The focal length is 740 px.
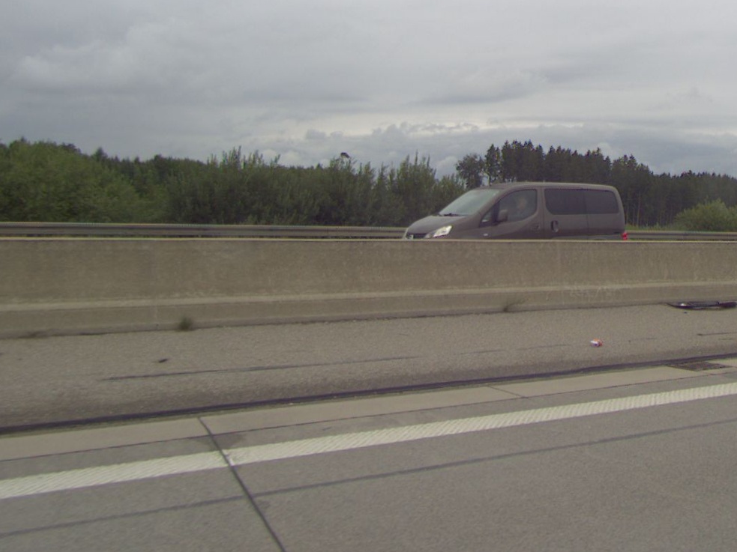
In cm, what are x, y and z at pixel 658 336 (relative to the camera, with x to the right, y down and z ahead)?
(340, 71, 833)

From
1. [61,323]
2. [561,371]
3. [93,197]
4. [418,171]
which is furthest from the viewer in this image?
[418,171]

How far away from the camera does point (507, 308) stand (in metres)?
9.29

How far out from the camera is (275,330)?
8078mm

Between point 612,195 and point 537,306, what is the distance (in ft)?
17.0

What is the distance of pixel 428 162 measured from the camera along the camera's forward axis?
5447cm

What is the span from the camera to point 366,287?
8830 mm

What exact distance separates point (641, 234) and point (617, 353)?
3.40 metres

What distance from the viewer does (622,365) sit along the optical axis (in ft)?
23.9

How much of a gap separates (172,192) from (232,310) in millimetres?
40262

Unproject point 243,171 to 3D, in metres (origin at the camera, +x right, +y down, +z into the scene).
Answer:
(-7.88, -6.60, 49.57)

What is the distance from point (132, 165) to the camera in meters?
52.1

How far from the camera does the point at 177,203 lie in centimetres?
4705

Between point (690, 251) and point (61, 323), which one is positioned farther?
point (690, 251)

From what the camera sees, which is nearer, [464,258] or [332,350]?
[332,350]

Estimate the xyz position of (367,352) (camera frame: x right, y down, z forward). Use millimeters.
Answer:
(20, 708, 7354)

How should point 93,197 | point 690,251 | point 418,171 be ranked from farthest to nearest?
1. point 418,171
2. point 93,197
3. point 690,251

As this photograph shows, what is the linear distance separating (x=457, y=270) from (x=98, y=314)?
13.1 feet

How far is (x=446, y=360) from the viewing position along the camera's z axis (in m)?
7.22

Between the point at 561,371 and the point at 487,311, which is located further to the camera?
the point at 487,311

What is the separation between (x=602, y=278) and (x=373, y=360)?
441 centimetres

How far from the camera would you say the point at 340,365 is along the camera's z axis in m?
7.00

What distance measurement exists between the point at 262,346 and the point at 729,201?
72.8 meters
